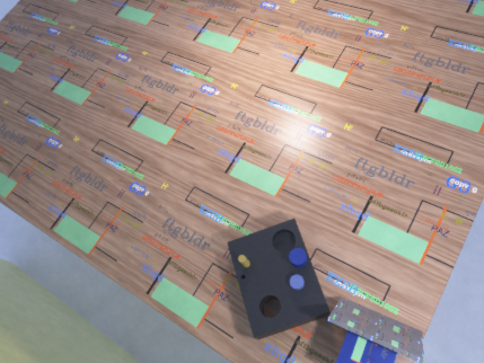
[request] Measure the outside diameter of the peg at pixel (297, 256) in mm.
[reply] ~37 mm
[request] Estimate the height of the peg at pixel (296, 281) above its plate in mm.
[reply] ~14 mm
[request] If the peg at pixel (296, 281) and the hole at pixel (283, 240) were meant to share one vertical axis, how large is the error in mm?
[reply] ~99 mm
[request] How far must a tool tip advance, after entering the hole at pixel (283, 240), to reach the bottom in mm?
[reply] ~17 mm
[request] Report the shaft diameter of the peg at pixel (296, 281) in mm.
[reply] ~30 mm
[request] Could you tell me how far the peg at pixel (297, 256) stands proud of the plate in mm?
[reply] ~27 mm
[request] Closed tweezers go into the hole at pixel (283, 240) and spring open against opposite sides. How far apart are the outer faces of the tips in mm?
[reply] ~53 mm
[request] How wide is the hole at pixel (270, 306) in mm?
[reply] ~46 mm
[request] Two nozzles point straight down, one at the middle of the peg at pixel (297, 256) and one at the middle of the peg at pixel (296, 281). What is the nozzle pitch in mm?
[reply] ~51 mm
